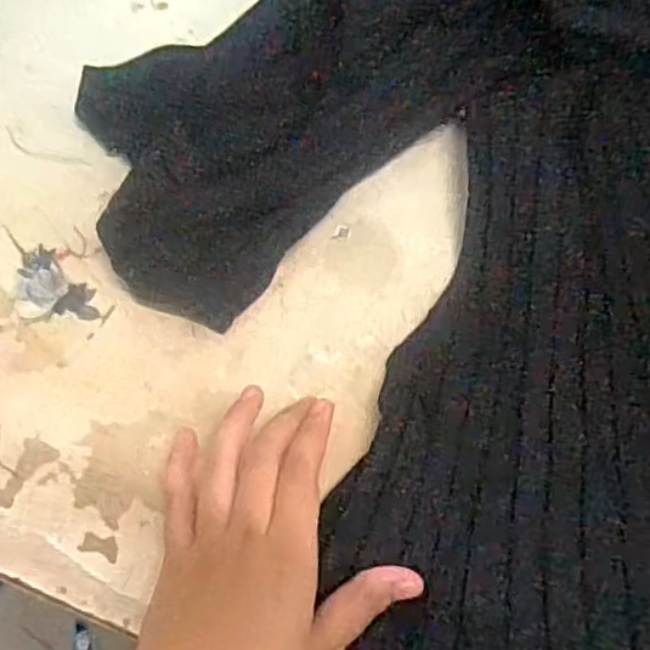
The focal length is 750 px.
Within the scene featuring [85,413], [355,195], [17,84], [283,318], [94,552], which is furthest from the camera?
[17,84]

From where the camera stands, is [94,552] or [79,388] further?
[79,388]

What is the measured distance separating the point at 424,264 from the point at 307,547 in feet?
0.580

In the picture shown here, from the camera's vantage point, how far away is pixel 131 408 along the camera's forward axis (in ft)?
1.201

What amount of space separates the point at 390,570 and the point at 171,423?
122 mm

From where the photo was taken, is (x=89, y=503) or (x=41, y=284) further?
(x=41, y=284)

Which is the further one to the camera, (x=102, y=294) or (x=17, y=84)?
(x=17, y=84)

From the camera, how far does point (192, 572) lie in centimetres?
29.8

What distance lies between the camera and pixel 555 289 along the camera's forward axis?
1.289 ft

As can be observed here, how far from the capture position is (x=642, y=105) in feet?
1.416

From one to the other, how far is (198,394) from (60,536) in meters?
0.093

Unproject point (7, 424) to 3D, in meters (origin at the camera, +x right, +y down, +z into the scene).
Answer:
(-0.158, 0.050, 0.359)

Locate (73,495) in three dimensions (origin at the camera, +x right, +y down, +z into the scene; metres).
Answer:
(-0.118, 0.080, 0.342)

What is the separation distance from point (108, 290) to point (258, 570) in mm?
185

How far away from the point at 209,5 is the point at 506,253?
0.296 m

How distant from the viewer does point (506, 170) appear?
1.388 ft

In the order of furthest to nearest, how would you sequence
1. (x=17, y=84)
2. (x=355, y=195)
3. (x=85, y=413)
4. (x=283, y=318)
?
(x=17, y=84) > (x=355, y=195) > (x=283, y=318) > (x=85, y=413)

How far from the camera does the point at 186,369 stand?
379 millimetres

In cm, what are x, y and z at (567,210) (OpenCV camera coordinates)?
(12.2, -5.9, 41.1)

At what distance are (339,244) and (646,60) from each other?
0.198 m

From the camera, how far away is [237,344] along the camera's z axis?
0.389m

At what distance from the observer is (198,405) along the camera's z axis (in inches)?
14.51

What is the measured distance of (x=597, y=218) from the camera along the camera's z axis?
16.01 inches
